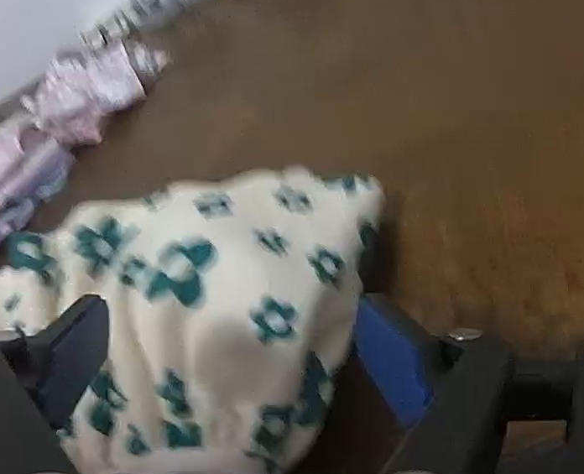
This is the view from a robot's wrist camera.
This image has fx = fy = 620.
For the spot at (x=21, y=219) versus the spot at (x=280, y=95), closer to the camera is the spot at (x=280, y=95).
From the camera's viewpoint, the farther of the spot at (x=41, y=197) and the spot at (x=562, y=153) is the spot at (x=41, y=197).
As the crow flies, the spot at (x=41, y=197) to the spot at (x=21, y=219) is 1.0 inches.
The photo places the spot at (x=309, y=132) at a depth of 13.1 inches.
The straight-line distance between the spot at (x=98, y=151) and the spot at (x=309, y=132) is 9.0 inches.
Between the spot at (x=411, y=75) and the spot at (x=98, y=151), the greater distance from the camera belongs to the spot at (x=98, y=151).
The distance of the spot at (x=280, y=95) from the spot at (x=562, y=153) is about 8.0 inches.
